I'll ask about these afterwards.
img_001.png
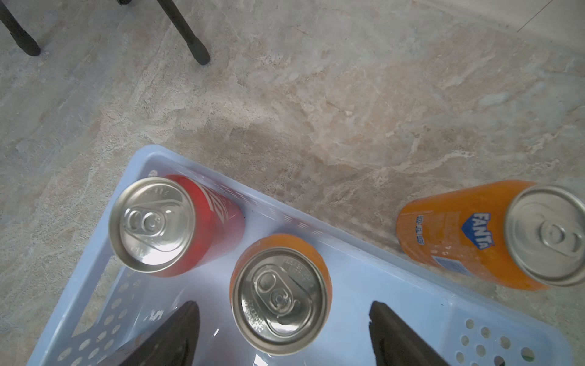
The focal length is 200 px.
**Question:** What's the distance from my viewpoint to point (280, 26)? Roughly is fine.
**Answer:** 278 millimeters

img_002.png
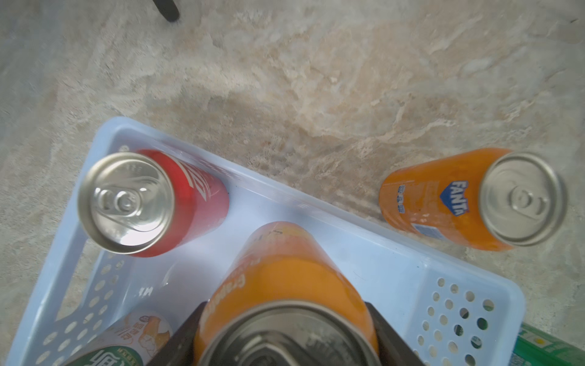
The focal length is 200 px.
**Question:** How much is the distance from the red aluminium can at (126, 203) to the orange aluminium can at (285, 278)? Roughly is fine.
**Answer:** 106 millimeters

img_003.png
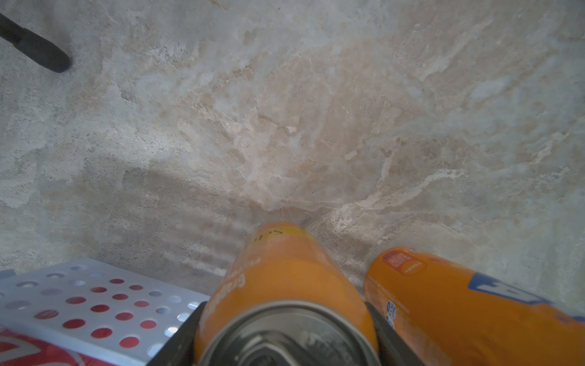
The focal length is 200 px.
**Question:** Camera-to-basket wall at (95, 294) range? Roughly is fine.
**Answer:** 131 millimeters

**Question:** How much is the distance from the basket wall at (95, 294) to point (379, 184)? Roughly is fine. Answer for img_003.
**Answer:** 218 millimeters

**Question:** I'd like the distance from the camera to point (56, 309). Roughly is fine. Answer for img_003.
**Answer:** 107 millimeters

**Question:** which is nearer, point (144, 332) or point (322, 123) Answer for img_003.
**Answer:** point (144, 332)

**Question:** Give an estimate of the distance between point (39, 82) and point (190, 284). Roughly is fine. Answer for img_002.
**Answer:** 274 millimeters

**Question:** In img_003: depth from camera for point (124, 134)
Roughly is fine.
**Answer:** 175 millimeters

